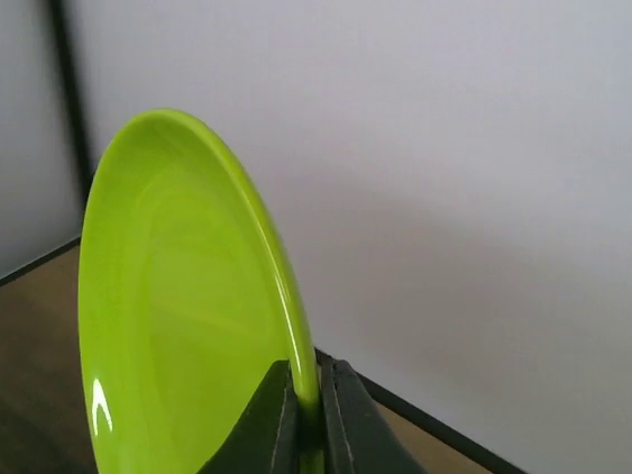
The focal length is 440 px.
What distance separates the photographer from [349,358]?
0.647 meters

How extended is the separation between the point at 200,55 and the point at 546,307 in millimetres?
485

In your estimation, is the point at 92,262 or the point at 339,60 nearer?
the point at 92,262

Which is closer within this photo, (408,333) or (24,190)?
(408,333)

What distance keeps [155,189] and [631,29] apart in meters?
0.362

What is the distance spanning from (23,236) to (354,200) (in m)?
0.564

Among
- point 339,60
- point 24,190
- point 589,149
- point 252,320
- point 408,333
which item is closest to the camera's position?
point 252,320

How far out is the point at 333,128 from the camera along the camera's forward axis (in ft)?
1.583

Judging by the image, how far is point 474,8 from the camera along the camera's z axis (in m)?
0.362

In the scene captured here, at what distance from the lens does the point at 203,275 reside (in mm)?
140

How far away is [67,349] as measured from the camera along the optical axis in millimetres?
571

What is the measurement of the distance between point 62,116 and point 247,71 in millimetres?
360

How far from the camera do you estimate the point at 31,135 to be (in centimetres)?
63.9

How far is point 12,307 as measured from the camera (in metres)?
0.607

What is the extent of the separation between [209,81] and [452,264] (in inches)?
14.44

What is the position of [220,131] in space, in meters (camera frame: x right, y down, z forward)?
(-0.126, -0.139, 0.571)

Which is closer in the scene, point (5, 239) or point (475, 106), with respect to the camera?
point (475, 106)

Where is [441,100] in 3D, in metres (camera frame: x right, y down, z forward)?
(0.118, -0.128, 0.411)

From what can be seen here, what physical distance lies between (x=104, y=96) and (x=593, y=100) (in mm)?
640

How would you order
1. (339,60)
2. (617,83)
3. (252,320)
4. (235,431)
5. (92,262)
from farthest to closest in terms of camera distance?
(339,60)
(617,83)
(92,262)
(252,320)
(235,431)

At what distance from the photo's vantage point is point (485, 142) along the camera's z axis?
16.14 inches

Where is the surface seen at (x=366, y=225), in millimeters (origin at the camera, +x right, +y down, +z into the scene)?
(60, -14, 524)

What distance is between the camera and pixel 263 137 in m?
0.538
